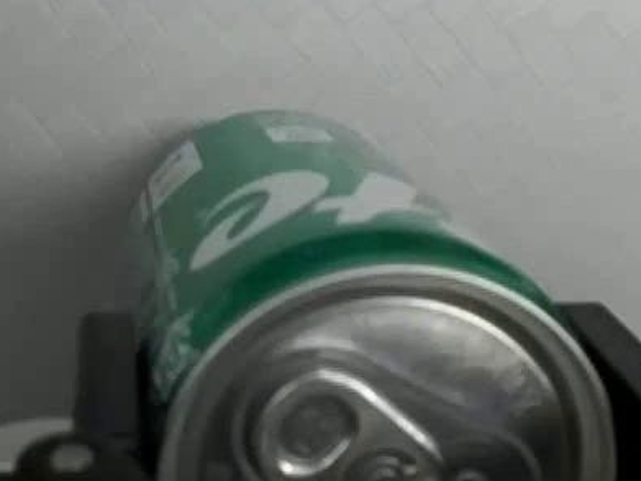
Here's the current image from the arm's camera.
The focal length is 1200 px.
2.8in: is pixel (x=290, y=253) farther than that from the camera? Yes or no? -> yes
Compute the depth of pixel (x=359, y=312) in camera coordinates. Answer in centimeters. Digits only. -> 14.3
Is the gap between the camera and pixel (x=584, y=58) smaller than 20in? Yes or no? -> yes
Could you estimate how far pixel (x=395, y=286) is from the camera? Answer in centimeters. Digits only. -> 14.3
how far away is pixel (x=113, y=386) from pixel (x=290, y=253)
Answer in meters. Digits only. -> 0.027
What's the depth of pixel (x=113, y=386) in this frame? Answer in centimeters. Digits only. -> 14.6
